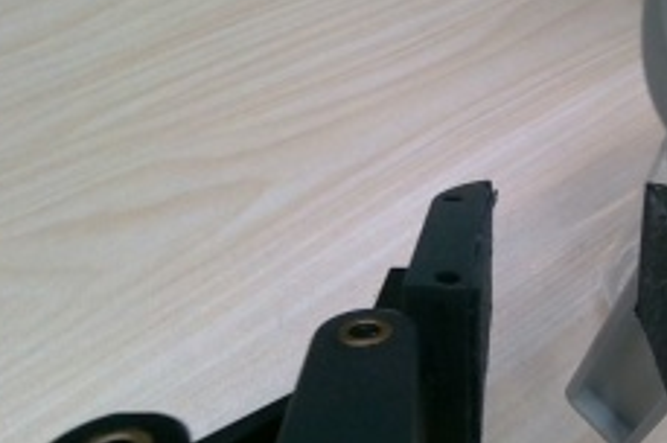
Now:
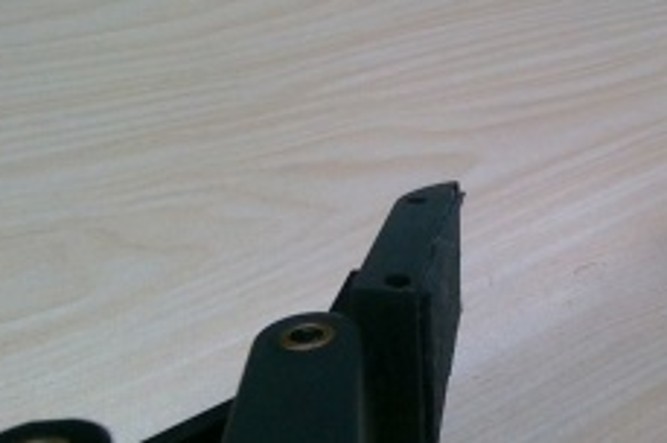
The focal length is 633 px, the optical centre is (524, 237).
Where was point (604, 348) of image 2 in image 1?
hidden
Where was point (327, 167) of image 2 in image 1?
[101, 226]
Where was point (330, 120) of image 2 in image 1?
[102, 169]
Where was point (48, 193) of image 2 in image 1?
out of view
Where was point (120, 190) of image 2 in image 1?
out of view
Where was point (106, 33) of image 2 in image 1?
out of view
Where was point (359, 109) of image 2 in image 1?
[136, 148]
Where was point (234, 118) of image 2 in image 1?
out of view
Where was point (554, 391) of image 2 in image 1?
hidden
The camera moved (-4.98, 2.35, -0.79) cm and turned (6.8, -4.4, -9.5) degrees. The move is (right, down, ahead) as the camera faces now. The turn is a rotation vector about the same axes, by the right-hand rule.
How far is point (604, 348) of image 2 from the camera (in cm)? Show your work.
In image 1: hidden, so can't triangulate
Estimated depth ≈ 18.8 cm
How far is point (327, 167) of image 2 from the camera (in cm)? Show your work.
In image 1: (101, 226)
Lens distortion: small
Without the rotation = (101, 226) rotated by (-6.8, 4.4, 9.5) degrees = (169, 237)
Parallax in x = 169 - 327 = -158 px
Pixels from centre = 169 - 524 = -355 px
Depth = (focal length × move right - pixels from centre × move ahead) / parallax = (633 × (-4.98) - (-355) × (-0.79)) / (-158) = (-3152.34 - 280.45) / (-158) = -3432.79 / (-158) = 21.7 cm
